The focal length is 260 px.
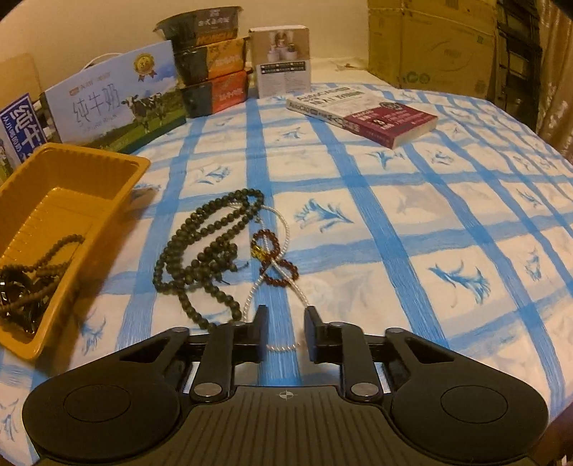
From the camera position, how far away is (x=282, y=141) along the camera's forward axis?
399mm

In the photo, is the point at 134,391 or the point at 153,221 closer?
the point at 134,391

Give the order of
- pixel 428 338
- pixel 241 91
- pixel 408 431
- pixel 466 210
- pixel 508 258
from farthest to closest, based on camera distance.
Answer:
pixel 241 91 > pixel 466 210 > pixel 508 258 > pixel 428 338 > pixel 408 431

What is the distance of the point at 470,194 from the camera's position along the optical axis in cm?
28.9

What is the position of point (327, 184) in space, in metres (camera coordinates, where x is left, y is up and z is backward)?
(-0.049, 0.075, -0.309)

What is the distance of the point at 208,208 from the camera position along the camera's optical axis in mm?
286

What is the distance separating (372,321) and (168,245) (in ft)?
0.665

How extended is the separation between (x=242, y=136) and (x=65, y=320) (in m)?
0.379

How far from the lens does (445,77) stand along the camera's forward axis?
62.6 centimetres

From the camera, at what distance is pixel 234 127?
0.456 m

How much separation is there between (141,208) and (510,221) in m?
0.478

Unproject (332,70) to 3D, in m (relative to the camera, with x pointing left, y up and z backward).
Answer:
(-0.180, 0.676, -0.849)

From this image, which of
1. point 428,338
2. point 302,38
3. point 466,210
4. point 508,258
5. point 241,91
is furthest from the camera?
point 241,91

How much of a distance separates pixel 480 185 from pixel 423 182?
0.338ft

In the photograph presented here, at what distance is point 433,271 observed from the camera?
214 mm

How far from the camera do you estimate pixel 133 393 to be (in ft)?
0.161

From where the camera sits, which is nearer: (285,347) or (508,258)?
(285,347)

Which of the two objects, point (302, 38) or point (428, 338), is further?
point (302, 38)

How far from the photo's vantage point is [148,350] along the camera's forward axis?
7.3 cm

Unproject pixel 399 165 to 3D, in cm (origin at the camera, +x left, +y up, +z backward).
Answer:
(-15.8, 11.4, -33.6)

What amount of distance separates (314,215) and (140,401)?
0.798ft

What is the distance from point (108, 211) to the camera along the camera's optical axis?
0.757 ft

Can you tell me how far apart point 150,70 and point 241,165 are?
1.011 feet
